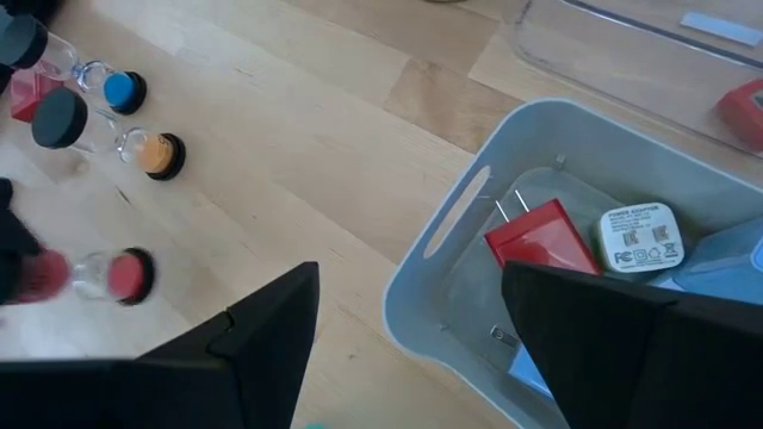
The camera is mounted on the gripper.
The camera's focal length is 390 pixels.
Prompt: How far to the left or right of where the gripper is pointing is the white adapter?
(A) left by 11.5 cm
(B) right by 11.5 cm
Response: B

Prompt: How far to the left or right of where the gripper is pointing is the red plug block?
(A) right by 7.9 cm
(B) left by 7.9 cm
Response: A

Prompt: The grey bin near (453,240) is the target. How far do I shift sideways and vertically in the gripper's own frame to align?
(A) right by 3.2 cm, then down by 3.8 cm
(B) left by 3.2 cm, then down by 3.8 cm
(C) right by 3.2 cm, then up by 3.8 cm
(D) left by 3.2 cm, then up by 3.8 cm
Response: A

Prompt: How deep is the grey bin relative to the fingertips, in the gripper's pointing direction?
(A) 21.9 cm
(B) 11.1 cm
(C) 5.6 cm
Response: B

